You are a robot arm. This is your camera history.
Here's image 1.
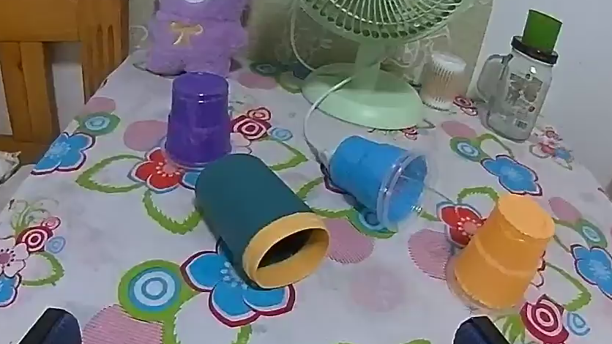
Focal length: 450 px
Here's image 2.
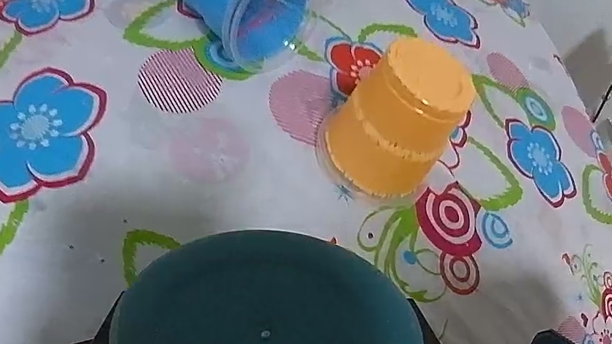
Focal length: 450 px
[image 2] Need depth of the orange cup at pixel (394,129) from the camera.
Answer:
22.1 cm
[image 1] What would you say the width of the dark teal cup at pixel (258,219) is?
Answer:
6.7 cm
